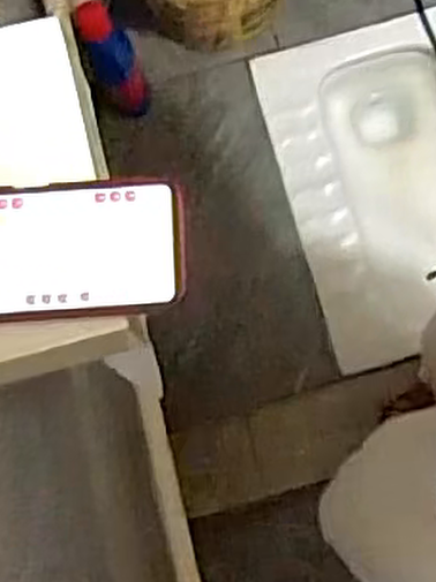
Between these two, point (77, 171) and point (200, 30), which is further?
point (200, 30)

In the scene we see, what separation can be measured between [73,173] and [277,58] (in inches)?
34.27

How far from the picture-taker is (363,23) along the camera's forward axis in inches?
55.52

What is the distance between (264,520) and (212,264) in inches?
14.41

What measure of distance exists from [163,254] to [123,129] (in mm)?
865

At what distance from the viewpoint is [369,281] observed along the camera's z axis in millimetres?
1337

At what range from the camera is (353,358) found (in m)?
1.34

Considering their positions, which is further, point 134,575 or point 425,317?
point 425,317

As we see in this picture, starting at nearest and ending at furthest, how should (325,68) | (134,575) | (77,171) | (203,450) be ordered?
(77,171)
(134,575)
(203,450)
(325,68)

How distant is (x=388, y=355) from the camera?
134.1 cm

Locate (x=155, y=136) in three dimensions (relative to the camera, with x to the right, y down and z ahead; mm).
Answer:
(-96, -236, 1364)

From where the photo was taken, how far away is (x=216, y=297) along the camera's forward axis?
1.30 metres

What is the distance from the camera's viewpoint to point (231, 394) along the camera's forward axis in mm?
1299

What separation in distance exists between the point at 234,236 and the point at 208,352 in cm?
17.3

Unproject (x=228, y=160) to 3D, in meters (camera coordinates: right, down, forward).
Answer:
(0.016, -0.201, 1.377)

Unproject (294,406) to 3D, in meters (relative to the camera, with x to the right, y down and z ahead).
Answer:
(0.111, 0.162, 1.319)

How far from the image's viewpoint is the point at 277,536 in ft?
4.38

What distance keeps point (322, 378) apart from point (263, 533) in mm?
228

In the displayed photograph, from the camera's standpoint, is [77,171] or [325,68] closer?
[77,171]

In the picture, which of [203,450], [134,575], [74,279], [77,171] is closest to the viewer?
[74,279]

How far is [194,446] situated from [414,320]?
14.51 inches

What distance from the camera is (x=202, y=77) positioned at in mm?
1394

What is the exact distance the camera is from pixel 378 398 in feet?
4.40
